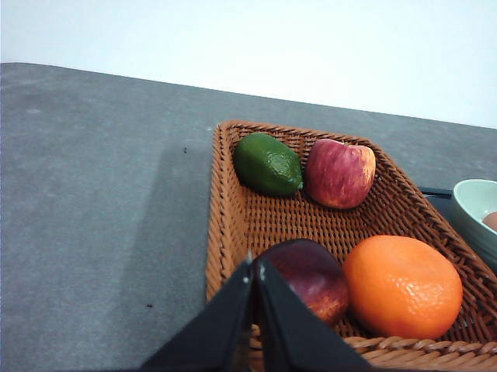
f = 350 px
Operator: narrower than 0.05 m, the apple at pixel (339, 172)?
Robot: no
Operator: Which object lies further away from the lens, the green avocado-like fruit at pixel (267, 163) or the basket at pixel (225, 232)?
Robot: the green avocado-like fruit
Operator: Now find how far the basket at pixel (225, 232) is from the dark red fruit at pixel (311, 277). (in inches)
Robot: approx. 2.4 in
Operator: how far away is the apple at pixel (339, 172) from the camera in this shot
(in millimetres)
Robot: approx. 341 mm
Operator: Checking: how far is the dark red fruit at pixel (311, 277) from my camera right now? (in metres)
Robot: approx. 0.206 m
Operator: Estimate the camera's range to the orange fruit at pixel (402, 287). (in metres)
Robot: approx. 0.216 m
